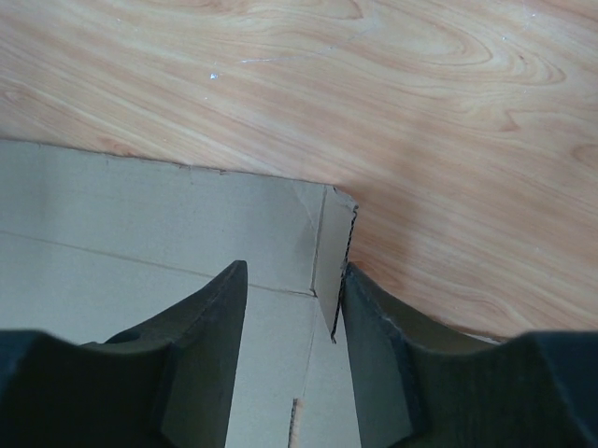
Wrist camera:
Looking through the camera, pixel x=572, y=255 is about 16.6 cm away.
Of the pair pixel x=387, y=204 and pixel x=347, y=314, the one farther out is pixel x=387, y=204.
In this image, the depth of pixel x=424, y=265 is roughly 18.0 cm.
From the viewpoint of this photo, pixel x=146, y=63 is 20.0 cm away.
The distance from pixel x=227, y=107 to pixel x=387, y=204 is 9.8 cm.
